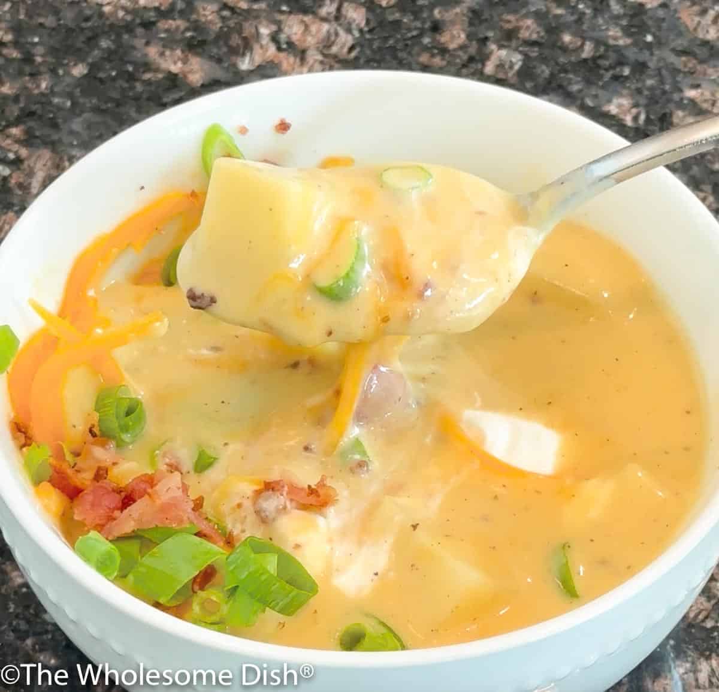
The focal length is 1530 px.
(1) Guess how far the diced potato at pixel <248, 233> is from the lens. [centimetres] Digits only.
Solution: 27.5
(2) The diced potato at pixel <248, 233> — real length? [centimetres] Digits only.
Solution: 2.9
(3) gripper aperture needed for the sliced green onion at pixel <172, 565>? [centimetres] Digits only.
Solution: 0.8
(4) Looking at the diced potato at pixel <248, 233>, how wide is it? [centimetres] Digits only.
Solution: 1.9
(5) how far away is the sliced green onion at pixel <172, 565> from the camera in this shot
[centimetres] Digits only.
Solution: 25.9
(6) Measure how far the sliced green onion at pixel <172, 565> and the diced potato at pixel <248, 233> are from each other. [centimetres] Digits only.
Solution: 6.1
